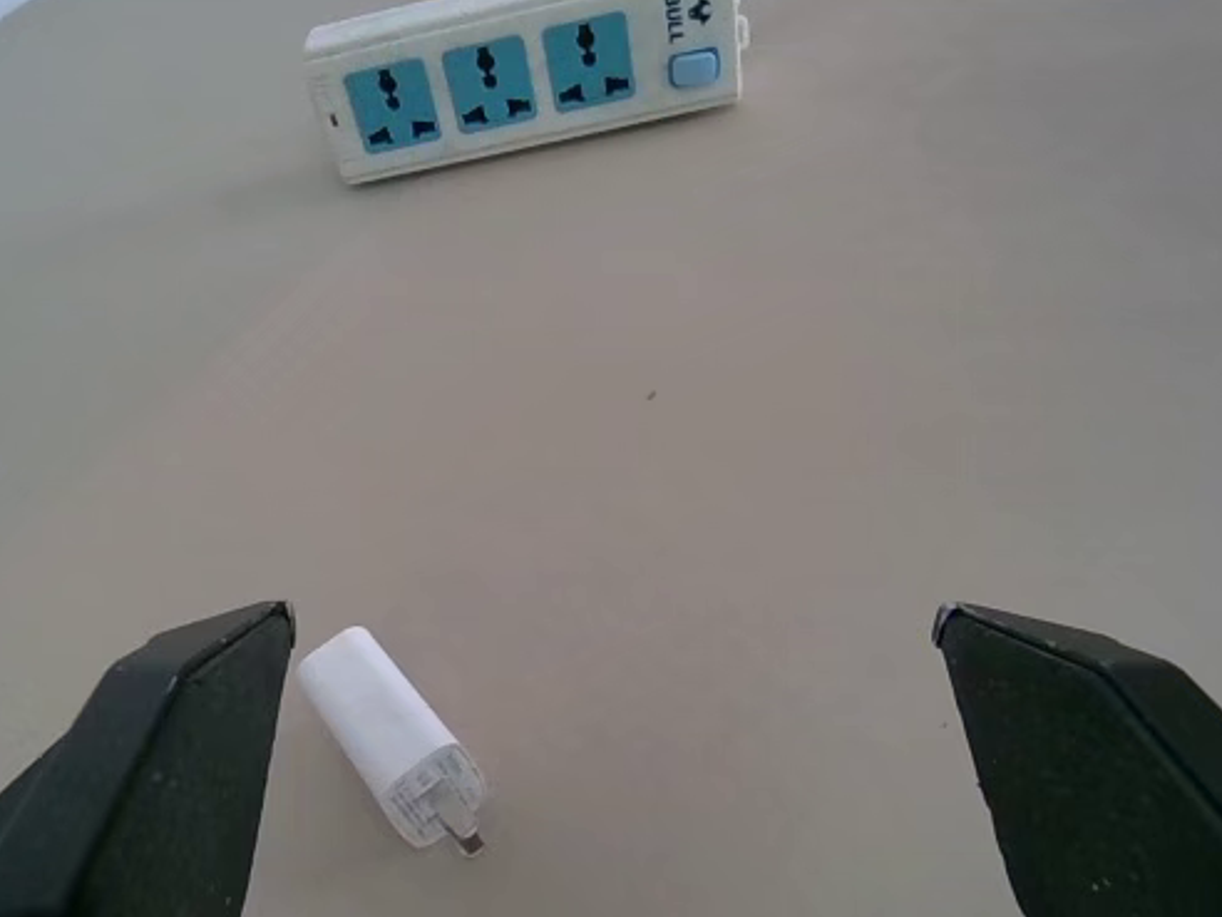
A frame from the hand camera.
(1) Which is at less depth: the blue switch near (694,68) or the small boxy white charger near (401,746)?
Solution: the small boxy white charger
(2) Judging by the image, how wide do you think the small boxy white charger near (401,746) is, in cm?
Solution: 2.1 centimeters
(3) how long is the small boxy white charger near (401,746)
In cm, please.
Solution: 6.1 centimeters
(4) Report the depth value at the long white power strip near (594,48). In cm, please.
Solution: 37.2 centimeters
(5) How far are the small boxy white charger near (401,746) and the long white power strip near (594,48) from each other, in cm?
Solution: 28.8 centimeters
